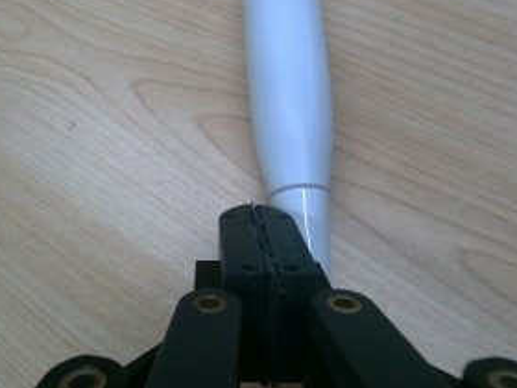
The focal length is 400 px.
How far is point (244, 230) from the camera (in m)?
0.09
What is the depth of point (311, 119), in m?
0.12
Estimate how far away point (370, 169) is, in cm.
12.4
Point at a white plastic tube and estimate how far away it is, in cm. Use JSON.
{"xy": [288, 84], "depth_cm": 11.9}
